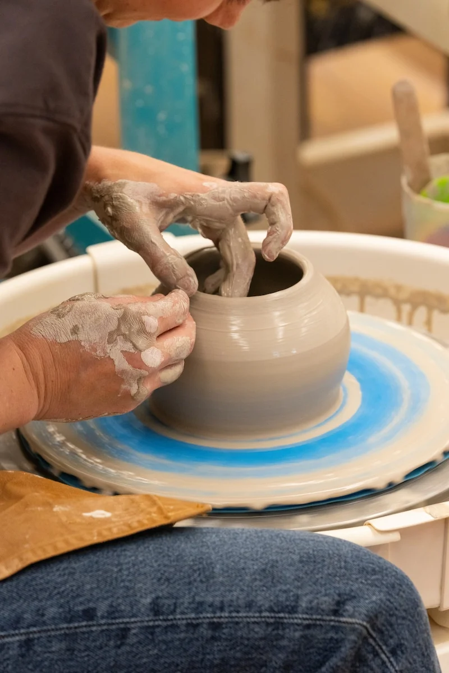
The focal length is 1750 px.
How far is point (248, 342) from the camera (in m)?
1.244
